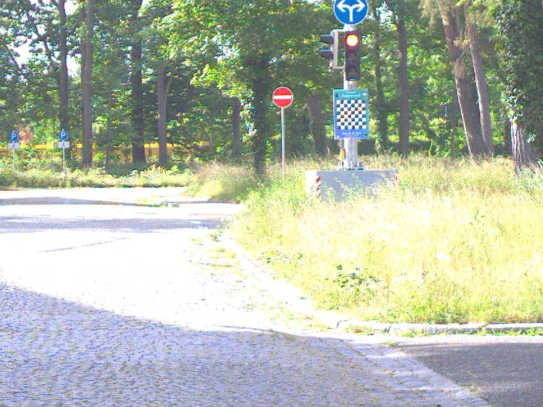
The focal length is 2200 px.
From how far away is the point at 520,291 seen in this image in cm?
1963

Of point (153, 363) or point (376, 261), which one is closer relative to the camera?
point (153, 363)

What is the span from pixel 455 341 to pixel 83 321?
127 inches

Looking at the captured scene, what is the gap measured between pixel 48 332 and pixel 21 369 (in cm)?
299

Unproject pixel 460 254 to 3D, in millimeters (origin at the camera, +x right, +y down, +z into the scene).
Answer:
(1703, 458, 20008)

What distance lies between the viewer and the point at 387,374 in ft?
51.0

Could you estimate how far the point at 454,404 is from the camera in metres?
13.8

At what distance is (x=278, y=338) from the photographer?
702 inches

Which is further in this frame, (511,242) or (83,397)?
(511,242)

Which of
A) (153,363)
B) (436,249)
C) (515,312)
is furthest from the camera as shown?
(436,249)

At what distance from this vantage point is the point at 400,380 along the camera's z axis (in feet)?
49.9

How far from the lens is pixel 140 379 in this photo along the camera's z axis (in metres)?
14.4

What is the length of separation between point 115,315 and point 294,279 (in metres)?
5.90

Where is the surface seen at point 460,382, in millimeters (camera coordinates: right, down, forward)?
(1256, 1192, 14841)

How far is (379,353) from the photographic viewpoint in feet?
57.2

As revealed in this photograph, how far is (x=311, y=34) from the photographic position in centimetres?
6520

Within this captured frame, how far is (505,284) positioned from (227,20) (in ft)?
168

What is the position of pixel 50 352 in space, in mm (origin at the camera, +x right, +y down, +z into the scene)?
(-1619, 1089, 16136)

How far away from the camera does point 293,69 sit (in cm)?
6391

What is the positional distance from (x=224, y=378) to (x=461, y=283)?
567cm

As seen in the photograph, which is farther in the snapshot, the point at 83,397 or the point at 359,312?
the point at 359,312

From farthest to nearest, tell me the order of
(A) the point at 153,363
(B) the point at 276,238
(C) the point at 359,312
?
(B) the point at 276,238 > (C) the point at 359,312 > (A) the point at 153,363

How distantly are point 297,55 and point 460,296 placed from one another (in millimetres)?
52799
